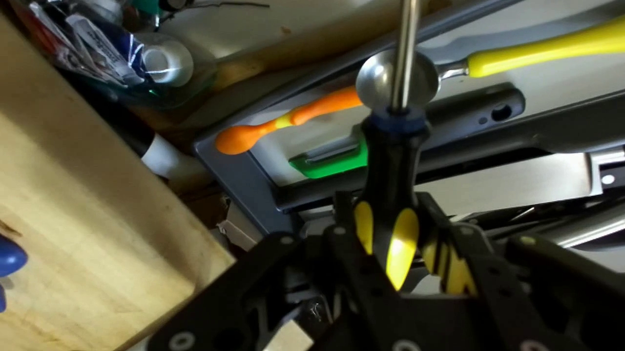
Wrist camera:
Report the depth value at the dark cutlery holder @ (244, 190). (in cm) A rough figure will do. 33 centimeters
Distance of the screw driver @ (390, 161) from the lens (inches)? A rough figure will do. 6 inches
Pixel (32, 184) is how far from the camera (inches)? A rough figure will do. 5 inches
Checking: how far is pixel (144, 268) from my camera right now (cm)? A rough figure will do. 15 centimeters
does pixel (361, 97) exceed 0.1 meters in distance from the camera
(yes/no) yes
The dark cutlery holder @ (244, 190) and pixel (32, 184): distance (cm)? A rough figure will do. 20 centimeters
